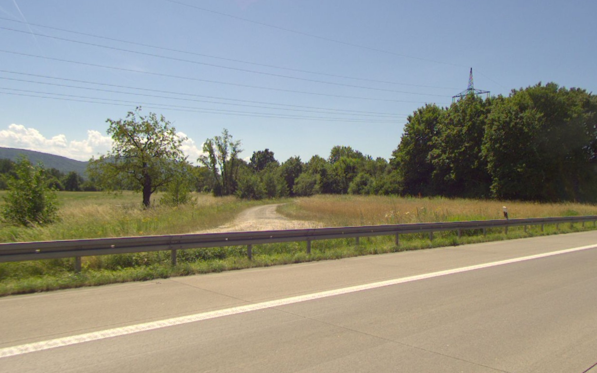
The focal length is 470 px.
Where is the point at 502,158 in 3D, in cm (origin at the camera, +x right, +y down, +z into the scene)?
(2635, -350, 6321)

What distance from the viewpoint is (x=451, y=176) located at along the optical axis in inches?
2843

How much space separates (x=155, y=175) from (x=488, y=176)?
49.1 meters

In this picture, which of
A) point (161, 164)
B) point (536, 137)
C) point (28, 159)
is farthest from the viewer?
point (536, 137)

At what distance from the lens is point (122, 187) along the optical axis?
46181 millimetres

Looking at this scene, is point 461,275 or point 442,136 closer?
point 461,275

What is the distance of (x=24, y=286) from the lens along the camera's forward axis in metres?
7.34

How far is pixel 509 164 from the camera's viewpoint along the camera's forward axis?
200 feet

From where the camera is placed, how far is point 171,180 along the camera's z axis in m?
38.5

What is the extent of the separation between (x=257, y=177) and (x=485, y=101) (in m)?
36.5

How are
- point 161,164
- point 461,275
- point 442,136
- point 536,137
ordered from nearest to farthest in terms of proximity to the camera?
1. point 461,275
2. point 161,164
3. point 536,137
4. point 442,136

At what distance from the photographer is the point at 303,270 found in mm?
9937

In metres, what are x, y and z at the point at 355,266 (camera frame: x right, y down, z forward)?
(1.24, 1.70, 10.46)

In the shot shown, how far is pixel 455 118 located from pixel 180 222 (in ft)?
193

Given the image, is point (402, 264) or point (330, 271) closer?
point (330, 271)

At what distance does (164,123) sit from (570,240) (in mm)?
34398

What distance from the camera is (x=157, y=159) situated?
4601cm

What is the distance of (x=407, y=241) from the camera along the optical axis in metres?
17.4

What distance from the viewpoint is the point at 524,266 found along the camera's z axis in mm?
10874

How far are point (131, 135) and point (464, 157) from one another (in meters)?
49.6

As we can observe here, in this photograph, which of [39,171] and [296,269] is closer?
[296,269]

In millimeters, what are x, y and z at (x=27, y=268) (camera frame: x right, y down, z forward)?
(-5970, 1723, 10097)

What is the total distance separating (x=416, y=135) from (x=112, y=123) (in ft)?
174
